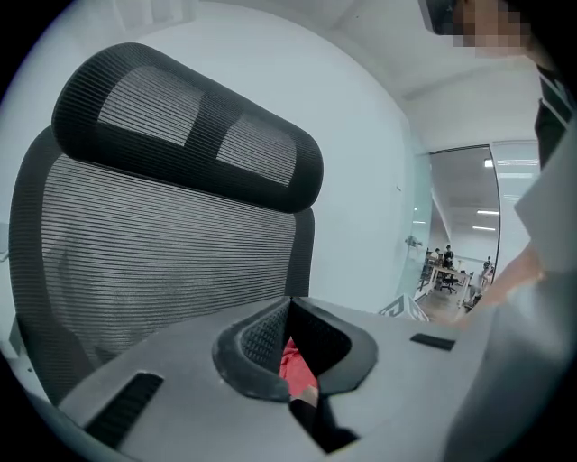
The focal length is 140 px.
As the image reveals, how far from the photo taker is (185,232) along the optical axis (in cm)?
14.5

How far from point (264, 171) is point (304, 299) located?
173mm

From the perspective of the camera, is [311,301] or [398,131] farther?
[398,131]

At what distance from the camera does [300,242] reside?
30.2 centimetres

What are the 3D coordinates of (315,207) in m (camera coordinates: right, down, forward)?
(0.113, -0.099, 0.578)

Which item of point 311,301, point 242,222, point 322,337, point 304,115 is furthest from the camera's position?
point 304,115

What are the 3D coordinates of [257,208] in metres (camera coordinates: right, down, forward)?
(-0.056, -0.038, 0.230)

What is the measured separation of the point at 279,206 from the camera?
218 mm

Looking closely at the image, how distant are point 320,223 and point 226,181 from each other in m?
0.482

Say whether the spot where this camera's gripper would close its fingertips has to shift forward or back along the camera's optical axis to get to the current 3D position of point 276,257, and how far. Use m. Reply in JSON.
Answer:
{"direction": "forward", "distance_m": 0.151}

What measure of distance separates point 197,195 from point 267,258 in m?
0.153

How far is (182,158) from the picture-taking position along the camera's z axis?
0.417 feet

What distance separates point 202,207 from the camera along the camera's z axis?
6.41 inches

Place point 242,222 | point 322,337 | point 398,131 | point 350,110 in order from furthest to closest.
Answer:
point 398,131, point 350,110, point 242,222, point 322,337

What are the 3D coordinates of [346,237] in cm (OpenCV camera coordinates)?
(29.4, 3.6, 67.3)

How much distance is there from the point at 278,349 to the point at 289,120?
0.692 meters

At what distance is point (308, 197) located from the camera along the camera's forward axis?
21.9 centimetres

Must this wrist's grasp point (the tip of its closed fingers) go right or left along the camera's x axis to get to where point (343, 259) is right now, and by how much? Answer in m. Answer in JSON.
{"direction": "right", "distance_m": 0.270}

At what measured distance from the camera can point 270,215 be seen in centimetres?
25.1

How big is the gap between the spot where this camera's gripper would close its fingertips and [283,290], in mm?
178

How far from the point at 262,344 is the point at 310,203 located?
20.3 cm

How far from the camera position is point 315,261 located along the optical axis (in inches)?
23.76

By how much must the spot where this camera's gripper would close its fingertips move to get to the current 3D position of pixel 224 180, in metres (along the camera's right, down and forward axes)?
(-0.096, -0.122, 0.056)

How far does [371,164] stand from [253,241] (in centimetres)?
87.8

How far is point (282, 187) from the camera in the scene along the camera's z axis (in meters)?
0.206

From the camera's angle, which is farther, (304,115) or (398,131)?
(398,131)

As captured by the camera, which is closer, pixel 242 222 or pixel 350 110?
pixel 242 222
